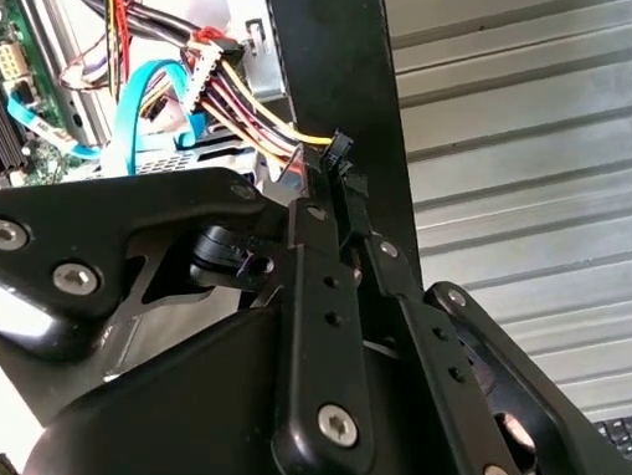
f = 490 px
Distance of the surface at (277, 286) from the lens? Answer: 9.5 centimeters
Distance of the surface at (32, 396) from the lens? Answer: 7.0 centimeters
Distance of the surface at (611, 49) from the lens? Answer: 33.7 centimeters
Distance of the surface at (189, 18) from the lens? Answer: 30.1 centimeters
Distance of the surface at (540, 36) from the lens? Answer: 33.1 centimeters
